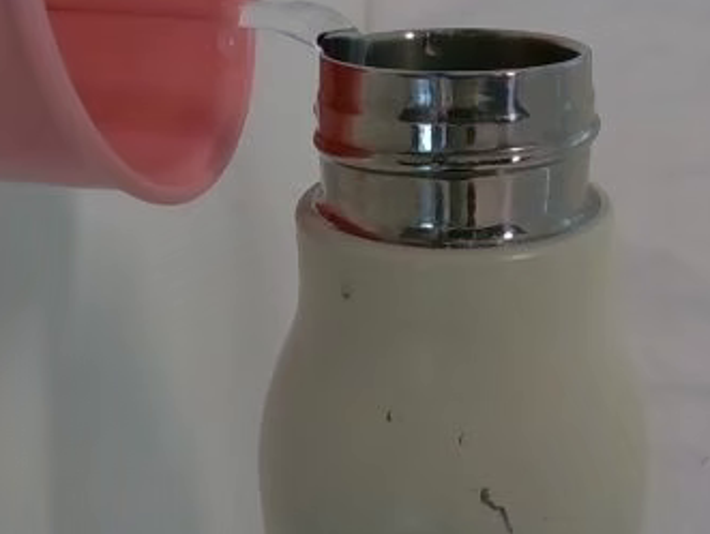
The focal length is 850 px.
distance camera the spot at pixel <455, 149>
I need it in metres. 0.109 m.
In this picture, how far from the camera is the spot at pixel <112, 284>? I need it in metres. 0.261 m.
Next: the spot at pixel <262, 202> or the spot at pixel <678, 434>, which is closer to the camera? The spot at pixel <262, 202>.
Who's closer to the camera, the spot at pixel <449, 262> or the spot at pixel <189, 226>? The spot at pixel <449, 262>.
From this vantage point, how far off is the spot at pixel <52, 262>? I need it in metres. 0.234 m.
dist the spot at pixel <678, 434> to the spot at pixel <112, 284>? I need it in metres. 0.324 m.
